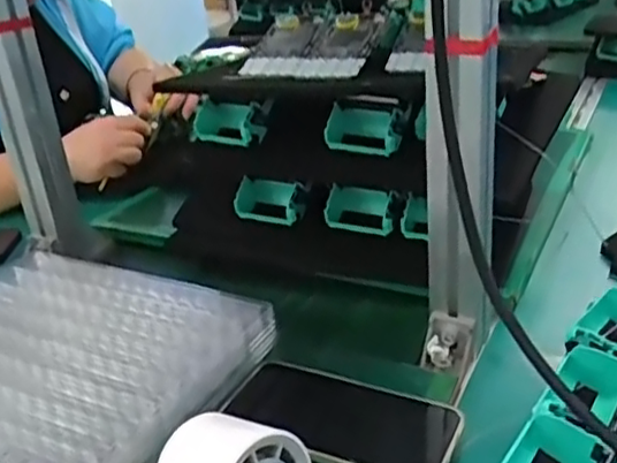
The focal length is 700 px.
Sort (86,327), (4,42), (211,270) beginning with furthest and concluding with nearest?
(211,270), (4,42), (86,327)

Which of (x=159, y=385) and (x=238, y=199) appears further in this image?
(x=238, y=199)

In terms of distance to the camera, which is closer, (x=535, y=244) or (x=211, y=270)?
(x=535, y=244)

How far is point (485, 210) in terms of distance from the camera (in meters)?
0.55

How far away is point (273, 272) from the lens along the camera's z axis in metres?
0.73

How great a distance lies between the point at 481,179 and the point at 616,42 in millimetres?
732

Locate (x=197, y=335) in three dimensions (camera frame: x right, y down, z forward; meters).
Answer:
(-0.089, 0.084, 0.568)

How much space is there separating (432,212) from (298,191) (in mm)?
211

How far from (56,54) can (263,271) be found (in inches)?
24.46

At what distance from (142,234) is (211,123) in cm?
15.8

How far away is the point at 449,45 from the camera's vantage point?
18.55 inches

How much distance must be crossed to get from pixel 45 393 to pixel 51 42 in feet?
2.56

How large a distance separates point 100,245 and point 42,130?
14.9 centimetres

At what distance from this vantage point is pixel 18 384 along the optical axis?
20.41 inches

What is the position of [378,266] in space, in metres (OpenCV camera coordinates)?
(0.067, 0.034, 0.670)

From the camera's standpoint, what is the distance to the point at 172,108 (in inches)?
40.56

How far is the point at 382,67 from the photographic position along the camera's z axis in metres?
0.68

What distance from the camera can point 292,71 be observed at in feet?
2.25

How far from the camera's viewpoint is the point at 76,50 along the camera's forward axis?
1140 mm

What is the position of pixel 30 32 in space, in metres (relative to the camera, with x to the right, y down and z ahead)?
(-0.266, -0.190, 0.686)

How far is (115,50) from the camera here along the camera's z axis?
1255mm

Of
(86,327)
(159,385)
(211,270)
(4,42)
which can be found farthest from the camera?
(211,270)

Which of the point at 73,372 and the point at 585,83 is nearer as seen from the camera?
the point at 73,372
